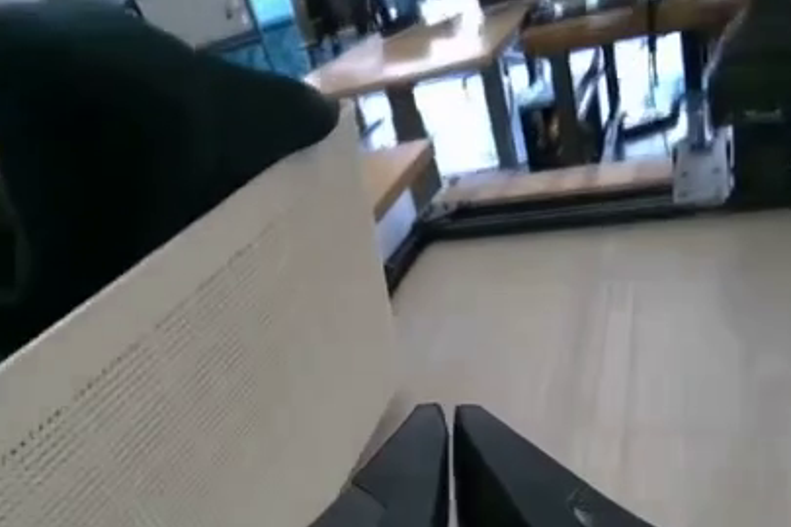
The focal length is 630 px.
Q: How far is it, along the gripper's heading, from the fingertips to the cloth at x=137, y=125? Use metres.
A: 0.192 metres
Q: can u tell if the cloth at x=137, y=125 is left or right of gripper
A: left
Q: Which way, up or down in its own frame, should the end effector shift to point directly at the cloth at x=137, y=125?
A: up
